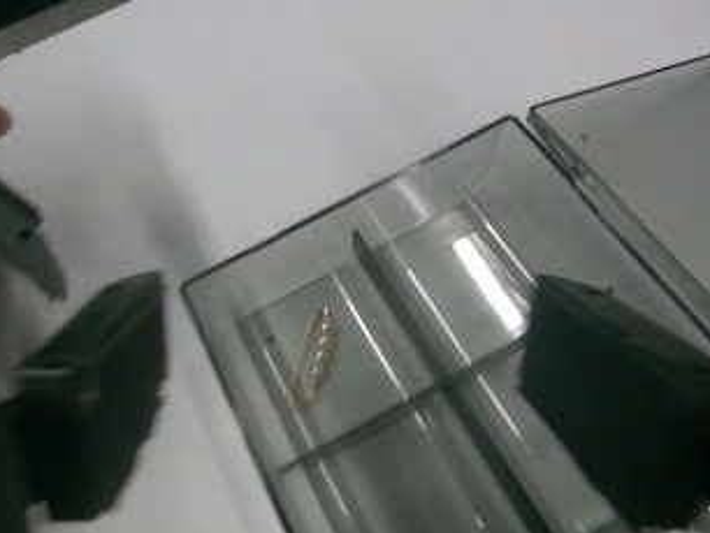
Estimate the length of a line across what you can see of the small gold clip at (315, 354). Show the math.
Physical span ≈ 3.7 cm
Endpoints: (299, 406), (329, 311)
Span in the image = √((329 − 299)² + (406 − 311)²) = 100 px
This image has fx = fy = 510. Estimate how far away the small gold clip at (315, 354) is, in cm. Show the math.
Depth = focal length × physical span / span in the image = 510 × 3.7 / 100 = 18.9 cm
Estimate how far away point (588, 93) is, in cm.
20.3
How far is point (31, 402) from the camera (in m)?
0.063
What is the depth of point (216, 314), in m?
0.188
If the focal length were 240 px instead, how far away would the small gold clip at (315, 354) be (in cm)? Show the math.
Depth = focal length × physical span / span in the image = 240 × 3.7 / 100 = 8.9 cm
